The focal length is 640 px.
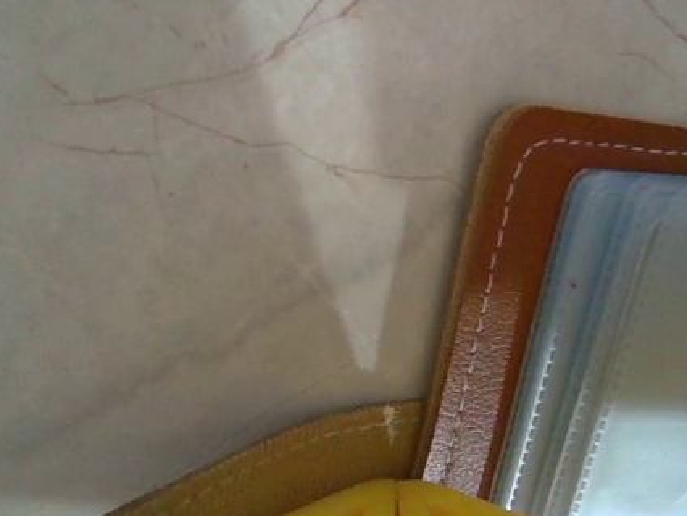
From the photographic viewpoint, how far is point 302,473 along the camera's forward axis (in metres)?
0.08

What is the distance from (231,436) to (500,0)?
0.201 feet

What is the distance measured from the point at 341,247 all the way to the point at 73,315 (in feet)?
0.10

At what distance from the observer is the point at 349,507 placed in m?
0.08

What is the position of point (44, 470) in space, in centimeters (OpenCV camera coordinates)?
(-3.4, 2.4, 7.4)

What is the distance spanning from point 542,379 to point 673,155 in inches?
1.37

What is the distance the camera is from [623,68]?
79mm

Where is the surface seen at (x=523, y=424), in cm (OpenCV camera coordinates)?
(2.5, 2.4, 8.7)

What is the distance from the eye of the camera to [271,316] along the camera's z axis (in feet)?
0.25

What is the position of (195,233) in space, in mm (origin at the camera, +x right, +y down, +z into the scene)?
(-16, -3, 69)

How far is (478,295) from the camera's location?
0.08m

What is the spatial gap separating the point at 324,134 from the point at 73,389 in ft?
0.13

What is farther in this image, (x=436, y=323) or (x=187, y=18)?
(x=436, y=323)

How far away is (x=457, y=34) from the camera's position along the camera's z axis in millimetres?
70

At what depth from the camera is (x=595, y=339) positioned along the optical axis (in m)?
0.08

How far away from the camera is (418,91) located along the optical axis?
71 mm

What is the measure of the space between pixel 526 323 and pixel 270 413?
3.5 cm

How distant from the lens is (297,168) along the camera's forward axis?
7.0 cm
